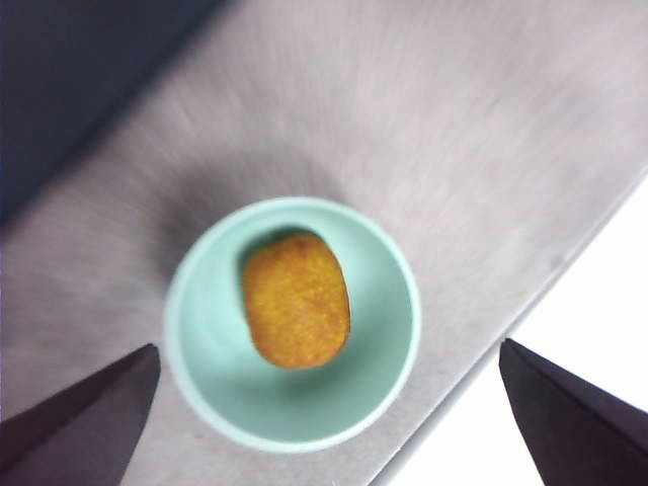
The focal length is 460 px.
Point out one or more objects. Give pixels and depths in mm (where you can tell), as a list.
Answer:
- golden oval fruit (297, 301): 231 mm
- bowl (203, 354)

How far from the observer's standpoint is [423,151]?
0.28 m

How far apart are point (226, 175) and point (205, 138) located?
0.078ft

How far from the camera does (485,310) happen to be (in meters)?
0.29

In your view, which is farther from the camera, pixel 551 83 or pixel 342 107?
pixel 551 83

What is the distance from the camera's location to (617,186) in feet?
1.00

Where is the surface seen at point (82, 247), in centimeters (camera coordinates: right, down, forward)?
(-13.6, 0.2, 25.3)

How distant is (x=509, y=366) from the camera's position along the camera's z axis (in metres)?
0.12

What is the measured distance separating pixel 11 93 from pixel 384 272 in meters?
0.22

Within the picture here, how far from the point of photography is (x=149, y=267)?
260 mm

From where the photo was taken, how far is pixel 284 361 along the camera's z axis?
0.24 m

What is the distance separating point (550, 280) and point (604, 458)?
23.9 centimetres

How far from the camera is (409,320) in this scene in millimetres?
236

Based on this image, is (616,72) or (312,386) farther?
(616,72)

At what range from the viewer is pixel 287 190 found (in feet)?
0.89

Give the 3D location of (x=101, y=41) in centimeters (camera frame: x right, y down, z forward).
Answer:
(-12.2, -10.8, 24.5)

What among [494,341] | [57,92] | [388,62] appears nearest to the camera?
[57,92]

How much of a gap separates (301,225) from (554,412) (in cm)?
18.0
